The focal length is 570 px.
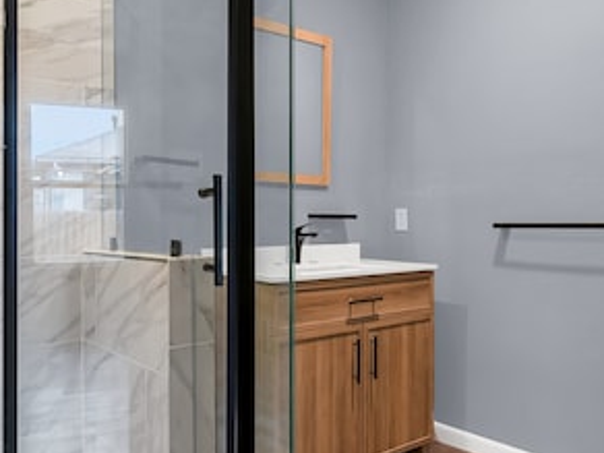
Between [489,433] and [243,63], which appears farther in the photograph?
[489,433]

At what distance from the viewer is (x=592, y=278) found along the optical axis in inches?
86.5

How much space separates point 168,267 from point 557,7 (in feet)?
6.20

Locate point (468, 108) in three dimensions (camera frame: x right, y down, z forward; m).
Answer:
(0.75, -0.53, 2.58)

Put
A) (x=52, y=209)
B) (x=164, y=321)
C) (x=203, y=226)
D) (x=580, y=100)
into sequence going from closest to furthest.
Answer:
(x=203, y=226)
(x=164, y=321)
(x=52, y=209)
(x=580, y=100)

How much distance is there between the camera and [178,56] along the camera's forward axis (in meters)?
1.35

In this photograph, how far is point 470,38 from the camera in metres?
2.58

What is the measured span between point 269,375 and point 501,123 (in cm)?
184

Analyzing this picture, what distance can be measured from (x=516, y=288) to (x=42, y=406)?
6.11 ft

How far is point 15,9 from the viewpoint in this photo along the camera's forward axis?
4.63 feet

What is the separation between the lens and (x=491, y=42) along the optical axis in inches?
98.8

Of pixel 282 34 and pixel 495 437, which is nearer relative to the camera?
pixel 282 34

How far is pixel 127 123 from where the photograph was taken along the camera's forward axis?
65.2 inches

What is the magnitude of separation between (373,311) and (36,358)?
1.18 meters

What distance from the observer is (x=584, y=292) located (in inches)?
87.4

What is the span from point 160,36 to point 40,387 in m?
1.09

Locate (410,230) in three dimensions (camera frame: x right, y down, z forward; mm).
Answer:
(533, 22, 2816)

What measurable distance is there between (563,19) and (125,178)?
1.81m

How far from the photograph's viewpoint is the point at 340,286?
6.77 ft

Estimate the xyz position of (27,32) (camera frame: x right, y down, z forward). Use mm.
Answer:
(-822, -581, 1673)

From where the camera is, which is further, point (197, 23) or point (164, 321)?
point (164, 321)

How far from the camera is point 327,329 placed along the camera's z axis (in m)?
2.03

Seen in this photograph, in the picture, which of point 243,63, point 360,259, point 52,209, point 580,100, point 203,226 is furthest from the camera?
point 360,259
